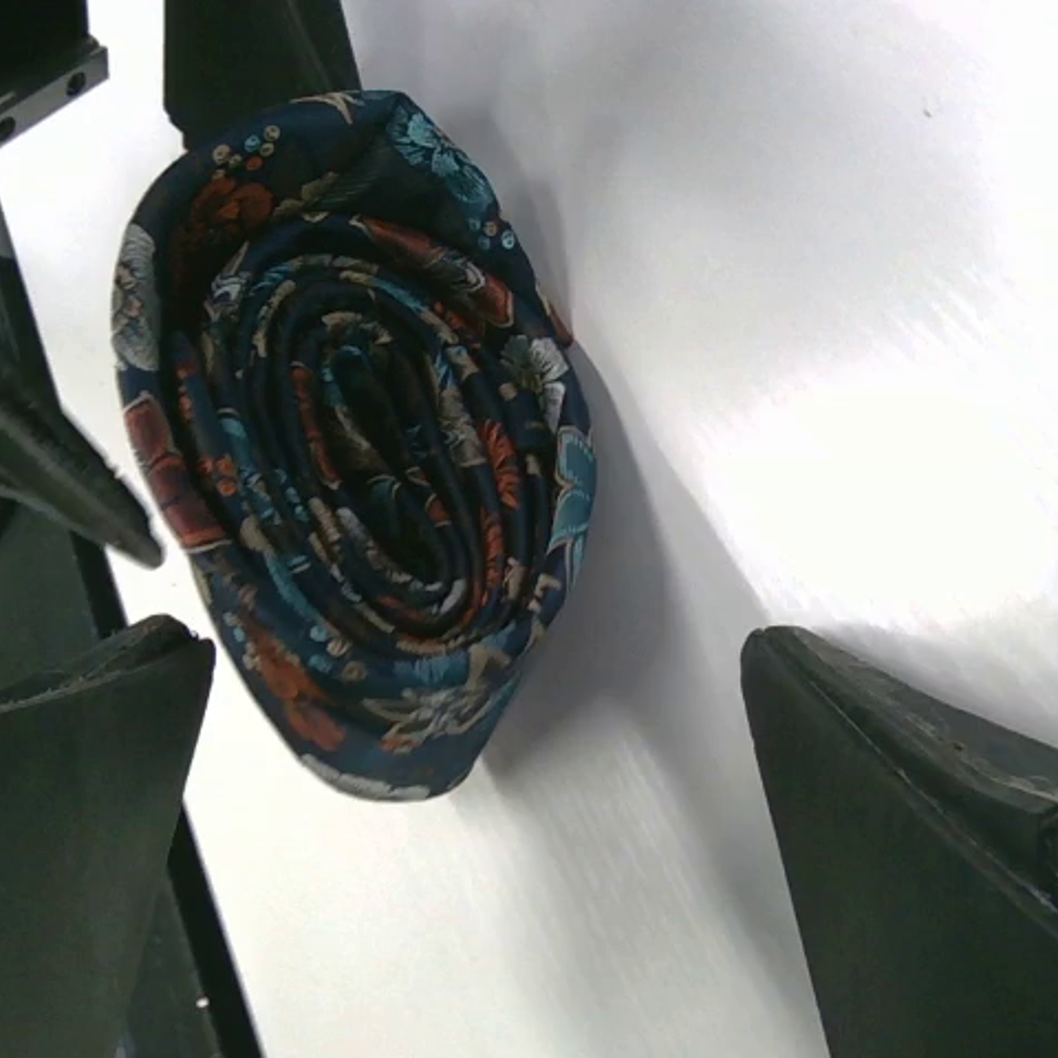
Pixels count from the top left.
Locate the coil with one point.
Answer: (366,441)
